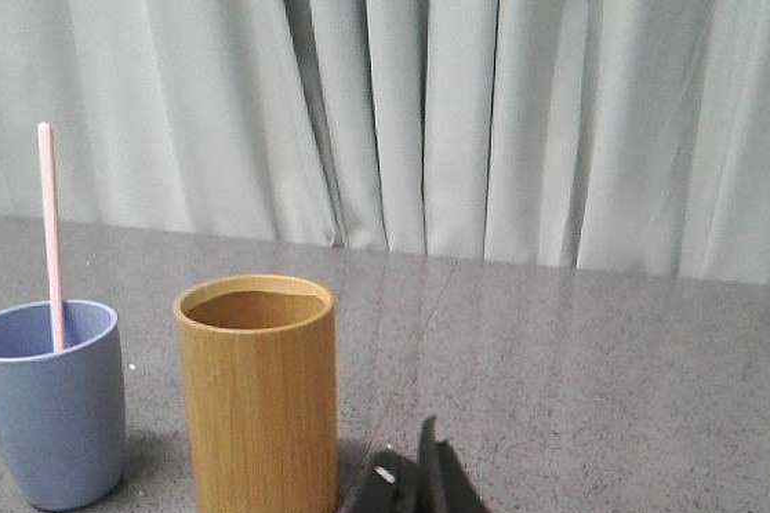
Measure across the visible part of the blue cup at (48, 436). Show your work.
Physical size ~ 12.2 cm
Edges: (38, 302), (54, 511)
Size in the image = sqrt((54 - 38)**2 + (511 - 302)**2) = 210 px
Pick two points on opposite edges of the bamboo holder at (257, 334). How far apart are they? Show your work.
Physical size ~ 7.8 cm
Edges: (186, 414), (337, 410)
Size in the image = sqrt((337 - 186)**2 + (414 - 410)**2) = 151 px
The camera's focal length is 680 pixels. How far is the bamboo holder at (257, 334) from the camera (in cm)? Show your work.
Distance from the camera = focal length * physical size / size in the image = 680 * 7.8 / 151 = 35.1 cm
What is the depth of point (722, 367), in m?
0.578
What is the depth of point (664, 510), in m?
0.405
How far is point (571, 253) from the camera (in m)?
0.805
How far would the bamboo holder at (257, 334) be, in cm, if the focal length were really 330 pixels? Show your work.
Distance from the camera = focal length * physical size / size in the image = 330 * 7.8 / 151 = 17.0 cm
